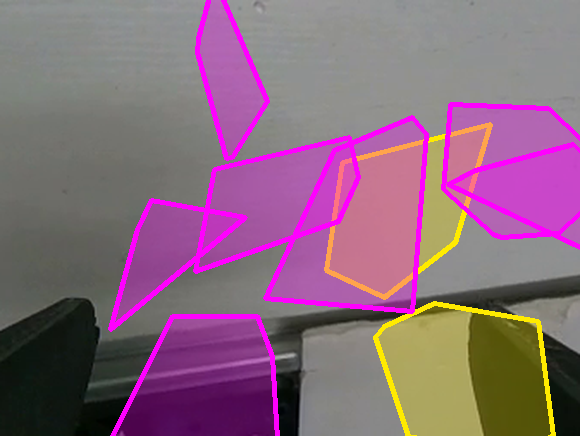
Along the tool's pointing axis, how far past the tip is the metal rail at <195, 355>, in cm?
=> 6.6
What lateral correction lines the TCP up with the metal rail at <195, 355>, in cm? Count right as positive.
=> -4.2
